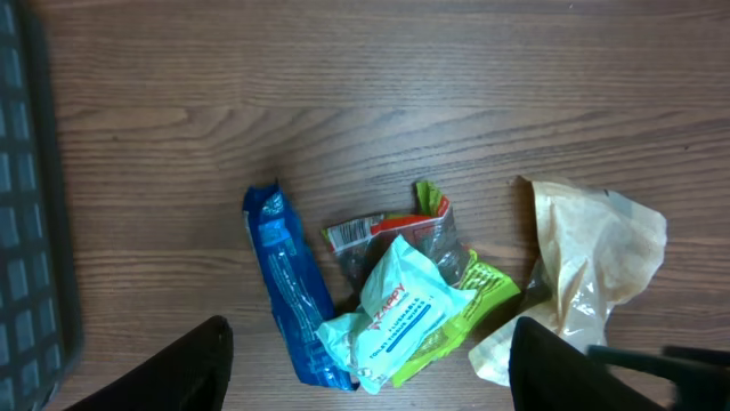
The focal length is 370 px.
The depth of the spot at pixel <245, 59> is 0.315 metres.
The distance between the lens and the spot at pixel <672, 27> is 0.331 metres.
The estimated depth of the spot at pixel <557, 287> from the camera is 0.299 metres.
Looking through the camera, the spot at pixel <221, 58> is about 0.314 metres away.
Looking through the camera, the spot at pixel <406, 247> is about 0.273 metres away.
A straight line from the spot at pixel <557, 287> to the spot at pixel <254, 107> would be 0.294 metres long.
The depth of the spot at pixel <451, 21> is 0.320 metres.
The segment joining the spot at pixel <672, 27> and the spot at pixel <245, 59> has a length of 0.381 metres.
